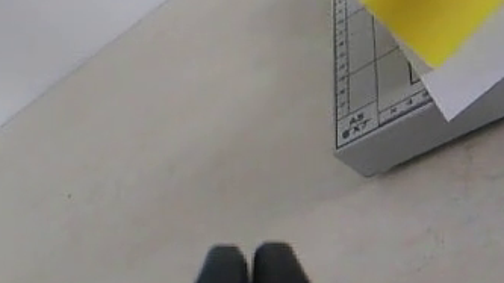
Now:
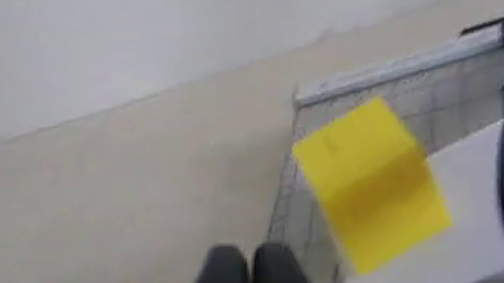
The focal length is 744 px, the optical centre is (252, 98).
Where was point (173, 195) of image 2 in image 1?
[243, 66]
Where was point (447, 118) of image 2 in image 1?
out of view
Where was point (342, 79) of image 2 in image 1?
out of view
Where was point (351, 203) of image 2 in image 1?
out of view
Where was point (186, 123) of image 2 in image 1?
out of view
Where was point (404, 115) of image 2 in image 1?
out of view
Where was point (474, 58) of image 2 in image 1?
out of view
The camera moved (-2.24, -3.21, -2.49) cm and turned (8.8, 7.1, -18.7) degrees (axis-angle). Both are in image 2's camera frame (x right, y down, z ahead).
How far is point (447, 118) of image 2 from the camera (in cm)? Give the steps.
In image 1: out of view, so can't triangulate
Depth: about 50.1 cm
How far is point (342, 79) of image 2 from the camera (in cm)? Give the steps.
In image 1: out of view, so can't triangulate
Depth: about 58.9 cm
